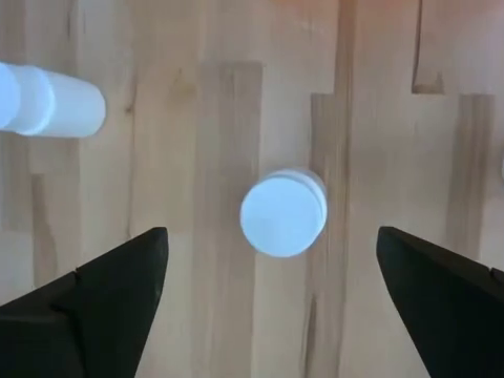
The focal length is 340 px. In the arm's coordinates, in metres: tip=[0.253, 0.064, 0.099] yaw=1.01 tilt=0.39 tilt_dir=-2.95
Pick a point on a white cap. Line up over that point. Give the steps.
White cap: pixel (285, 205)
Going straight down, the gripper lands at: (299, 223)
Error right in the image ≈ -0.006 m
Error up in the image ≈ 0.008 m
Image right, in the arm's axes = (cos(yaw), sin(yaw)) = (cos(1.01), sin(1.01)) = (0.532, 0.847)
Image up, in the arm's axes = (-sin(yaw), cos(yaw)) = (-0.847, 0.532)
Move = error right · image right + error up · image up = -0.006 · (0.532, 0.847) + 0.008 · (-0.847, 0.532) = (-0.010, -0.001) m
New position = tip + move = (0.253, 0.064) + (-0.010, -0.001) = (0.243, 0.063) m
Distance to move = √((-0.010)² + (-0.001)²) = 0.010 m
Lined up to begin with (within 0.02 m)? 0.010 < 0.02, so yes
